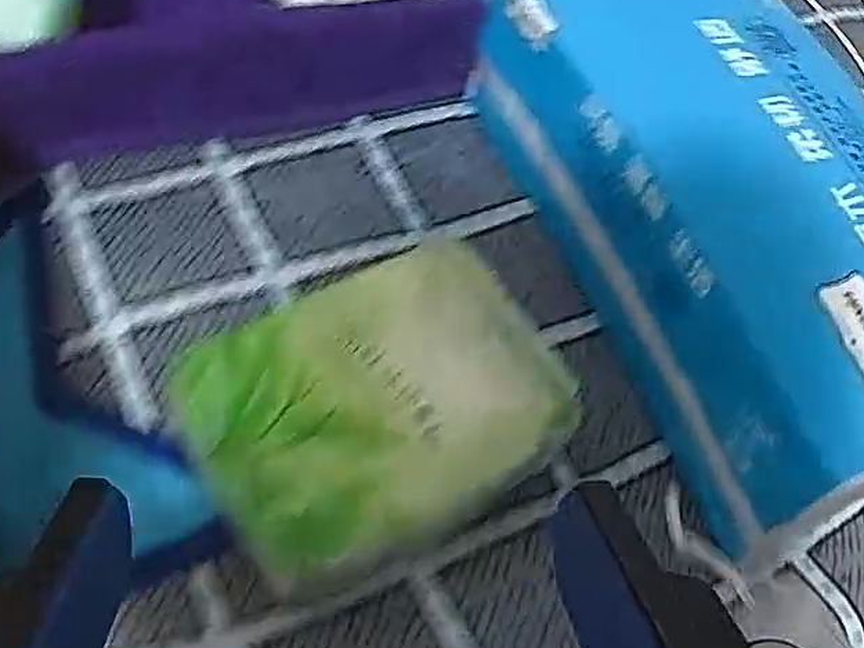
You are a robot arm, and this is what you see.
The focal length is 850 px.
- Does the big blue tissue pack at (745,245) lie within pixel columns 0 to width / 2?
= no
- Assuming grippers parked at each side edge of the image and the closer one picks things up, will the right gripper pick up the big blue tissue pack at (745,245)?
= yes
